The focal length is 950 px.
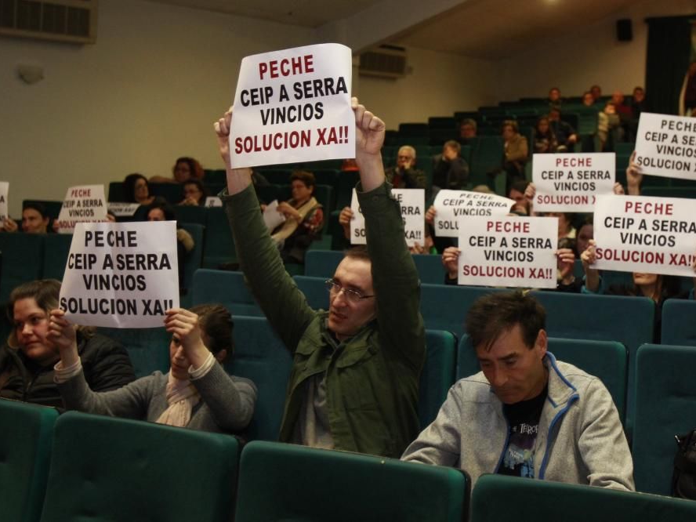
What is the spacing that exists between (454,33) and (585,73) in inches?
135

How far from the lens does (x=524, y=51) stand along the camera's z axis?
1868cm

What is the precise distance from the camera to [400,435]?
252 cm

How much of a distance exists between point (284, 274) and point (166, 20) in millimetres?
9505

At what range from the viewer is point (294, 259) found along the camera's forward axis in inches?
243

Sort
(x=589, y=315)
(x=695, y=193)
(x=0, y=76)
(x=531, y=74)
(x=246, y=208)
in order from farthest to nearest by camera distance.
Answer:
(x=531, y=74), (x=0, y=76), (x=695, y=193), (x=589, y=315), (x=246, y=208)

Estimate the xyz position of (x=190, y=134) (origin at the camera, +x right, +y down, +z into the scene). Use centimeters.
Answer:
(-199, -161, 1203)

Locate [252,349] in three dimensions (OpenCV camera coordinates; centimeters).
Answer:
(-30, 28, 299)

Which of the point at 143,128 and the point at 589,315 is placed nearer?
the point at 589,315

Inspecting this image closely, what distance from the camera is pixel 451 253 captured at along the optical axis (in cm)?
419

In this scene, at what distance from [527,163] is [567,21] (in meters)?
8.63

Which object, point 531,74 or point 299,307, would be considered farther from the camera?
point 531,74

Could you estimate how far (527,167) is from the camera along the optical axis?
9417 mm

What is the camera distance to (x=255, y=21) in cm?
1255

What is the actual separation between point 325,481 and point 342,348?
2.92 ft

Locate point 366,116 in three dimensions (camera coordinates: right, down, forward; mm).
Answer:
(46, -364, 2378)

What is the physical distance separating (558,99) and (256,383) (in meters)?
12.3

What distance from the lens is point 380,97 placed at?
49.6 ft

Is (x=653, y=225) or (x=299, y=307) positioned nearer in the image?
(x=299, y=307)

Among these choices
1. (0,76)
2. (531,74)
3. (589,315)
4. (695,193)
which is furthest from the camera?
(531,74)

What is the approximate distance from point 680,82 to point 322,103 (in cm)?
1604

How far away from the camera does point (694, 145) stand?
5.02 m

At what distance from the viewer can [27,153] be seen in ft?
34.0
